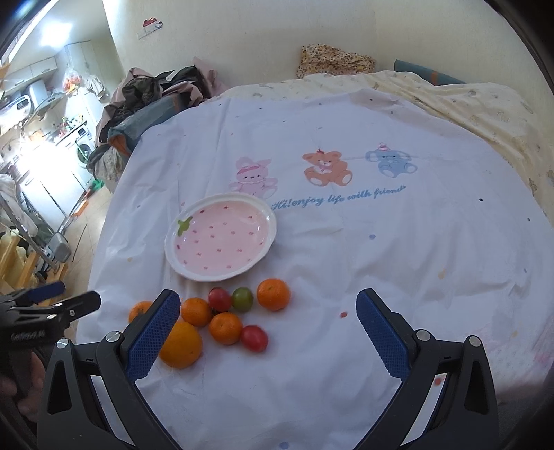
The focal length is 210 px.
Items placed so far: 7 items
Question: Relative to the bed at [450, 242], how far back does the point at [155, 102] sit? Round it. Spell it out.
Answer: forty centimetres

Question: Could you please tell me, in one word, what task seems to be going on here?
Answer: Sorting

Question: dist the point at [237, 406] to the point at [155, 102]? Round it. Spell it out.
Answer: ninety-five centimetres

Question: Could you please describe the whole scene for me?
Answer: A gripper with two dark, rounded fingers is held over a white sheet printed with cartoon animals. A group of orange, red and green round items lies on the sheet near a round dish with a pink centre. Clothes are piled at the far left edge, and a bright room with a tiled floor can be seen beyond.

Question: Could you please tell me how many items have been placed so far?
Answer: So far, 7 items have been placed.

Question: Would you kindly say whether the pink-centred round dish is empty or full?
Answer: Almost empty

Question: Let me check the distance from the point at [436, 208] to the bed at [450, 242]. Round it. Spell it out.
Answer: eight centimetres

